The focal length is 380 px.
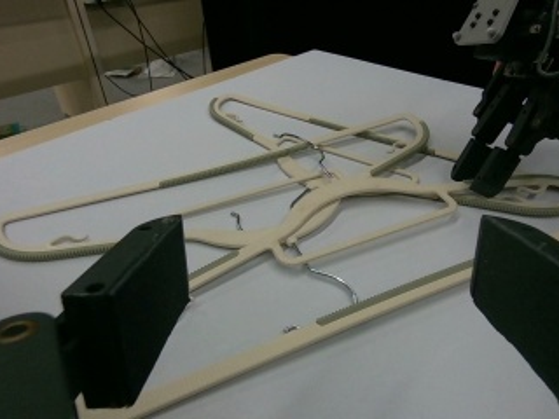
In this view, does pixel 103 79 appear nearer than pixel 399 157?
No

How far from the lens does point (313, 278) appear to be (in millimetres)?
259

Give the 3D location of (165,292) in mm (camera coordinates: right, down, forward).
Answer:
(-26, 19, 88)

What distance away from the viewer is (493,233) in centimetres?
9.1

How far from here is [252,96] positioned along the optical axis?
516 mm

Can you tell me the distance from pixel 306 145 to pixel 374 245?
153 millimetres

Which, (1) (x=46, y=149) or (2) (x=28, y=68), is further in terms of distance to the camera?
(2) (x=28, y=68)

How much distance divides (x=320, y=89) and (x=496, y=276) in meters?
0.479

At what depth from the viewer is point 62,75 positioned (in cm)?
157.4

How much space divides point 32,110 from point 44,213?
217.0 cm

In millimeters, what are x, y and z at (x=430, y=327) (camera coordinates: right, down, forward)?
(92, 72, 226)

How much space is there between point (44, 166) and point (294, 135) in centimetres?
25.4

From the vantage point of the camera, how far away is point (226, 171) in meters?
0.366

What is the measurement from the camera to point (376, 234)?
29.0 centimetres

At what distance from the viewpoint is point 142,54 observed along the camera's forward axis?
174.3 cm

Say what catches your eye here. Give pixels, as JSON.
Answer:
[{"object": "hangers", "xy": [339, 185]}]

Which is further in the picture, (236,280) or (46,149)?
(46,149)

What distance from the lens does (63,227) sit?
0.307 metres
